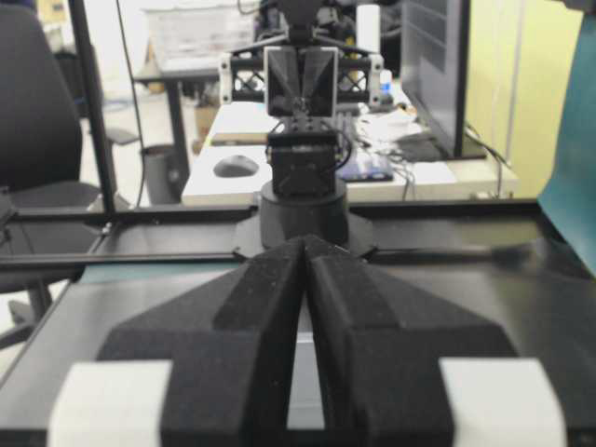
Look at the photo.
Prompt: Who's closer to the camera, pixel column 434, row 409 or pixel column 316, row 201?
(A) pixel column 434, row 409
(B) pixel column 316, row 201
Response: (A) pixel column 434, row 409

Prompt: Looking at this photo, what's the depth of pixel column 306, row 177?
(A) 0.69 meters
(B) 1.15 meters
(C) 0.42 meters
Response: (A) 0.69 meters

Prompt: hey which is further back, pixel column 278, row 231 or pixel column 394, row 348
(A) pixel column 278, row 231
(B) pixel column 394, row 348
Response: (A) pixel column 278, row 231

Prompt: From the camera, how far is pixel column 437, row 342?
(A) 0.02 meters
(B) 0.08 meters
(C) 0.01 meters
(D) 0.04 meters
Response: (B) 0.08 meters

